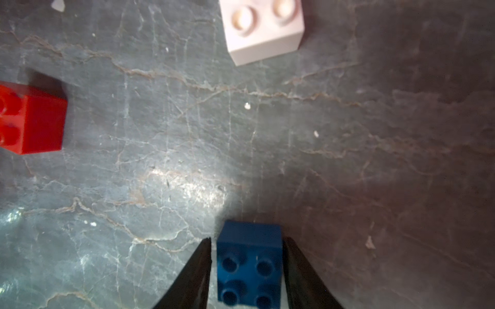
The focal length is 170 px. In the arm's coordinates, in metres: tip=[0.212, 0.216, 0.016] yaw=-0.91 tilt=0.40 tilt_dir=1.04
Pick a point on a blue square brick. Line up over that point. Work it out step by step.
Blue square brick: pixel (249, 265)
Going straight down, the gripper lands at: (245, 250)
Offset right in the image ≈ 0.004 m
Offset up in the image ≈ 0.001 m
Image right, in the arm's axes = (cos(yaw), sin(yaw)) = (cos(-0.91), sin(-0.91)) = (0.614, -0.790)
Image up, in the arm's axes = (-sin(yaw), cos(yaw)) = (0.790, 0.614)
Move = offset right × image right + offset up × image up = 0.004 × (0.614, -0.790) + 0.001 × (0.790, 0.614) = (0.003, -0.003) m
Goal = tip + move = (0.212, 0.216) + (0.003, -0.003) = (0.215, 0.213) m
Length of the move = √(0.003² + (-0.003)²) = 0.004 m
Lined up to begin with (within 0.02 m)? 0.004 < 0.02, so yes
